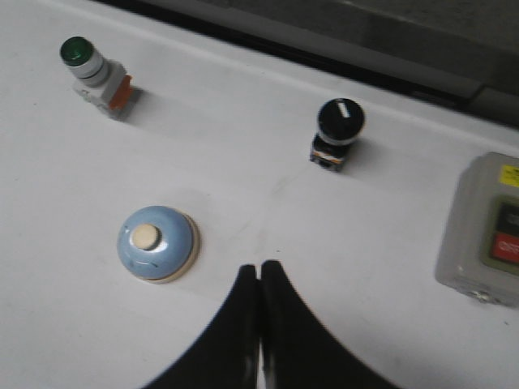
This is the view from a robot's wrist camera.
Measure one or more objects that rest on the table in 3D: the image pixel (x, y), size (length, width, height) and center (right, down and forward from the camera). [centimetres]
1. blue round button: [156, 243]; [5.7, 5.5, 4.1]; [-7.9, 4.0, 31.8] cm

